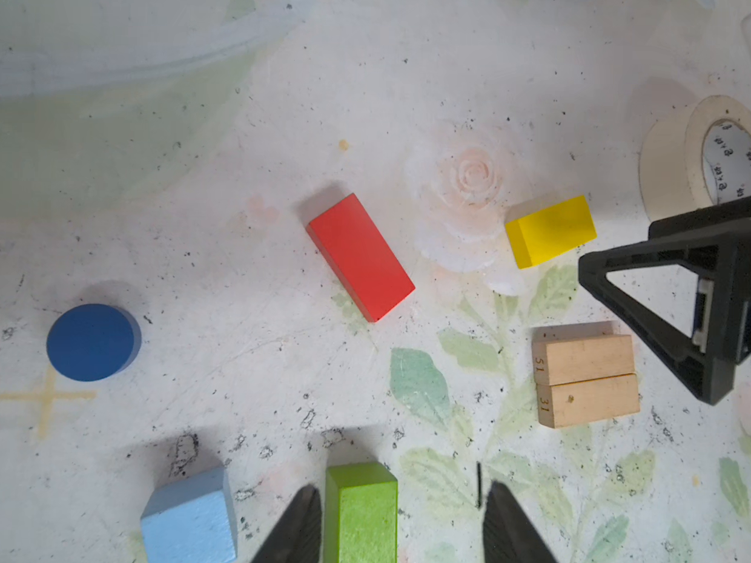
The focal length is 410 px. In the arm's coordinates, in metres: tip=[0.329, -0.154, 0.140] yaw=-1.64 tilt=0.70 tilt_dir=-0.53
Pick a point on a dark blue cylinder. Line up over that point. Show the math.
Dark blue cylinder: at (92, 341)
Spot straight below the gripper: (311, 421)
Gap right in the image ≈ -0.094 m
Gap up in the image ≈ 0.039 m
Image right, in the arm's axes = (cos(yaw), sin(yaw)) = (cos(-1.64), sin(-1.64)) = (-0.069, -0.998)
Image up, in the arm's axes = (-sin(yaw), cos(yaw)) = (0.998, -0.069)
Move = gap right × image right + gap up × image up = -0.094 × (-0.069, -0.998) + 0.039 × (0.998, -0.069) = (0.045, 0.091) m
Goal = tip + move = (0.329, -0.154) + (0.045, 0.091) = (0.374, -0.063) m
Length of the move = √(0.045² + 0.091²) = 0.102 m
Lined up before the move (within 0.02 m)? 0.102 ≥ 0.02, so no
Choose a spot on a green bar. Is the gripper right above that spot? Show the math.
Green bar: at (360, 548)
Spot straight below the gripper: (311, 421)
Gap right in the image ≈ 0.019 m
Gap up in the image ≈ -0.050 m
Image right, in the arm's axes = (cos(yaw), sin(yaw)) = (cos(-1.64), sin(-1.64)) = (-0.069, -0.998)
Image up, in the arm's axes = (-sin(yaw), cos(yaw)) = (0.998, -0.069)
Move = gap right × image right + gap up × image up = 0.019 × (-0.069, -0.998) + (-0.050) × (0.998, -0.069) = (-0.051, -0.016) m
Goal = tip + move = (0.329, -0.154) + (-0.051, -0.016) = (0.278, -0.170) m
Length of the move = √((-0.051)² + (-0.016)²) = 0.053 m
Lined up (within 0.02 m)? 0.053 ≥ 0.02, so no
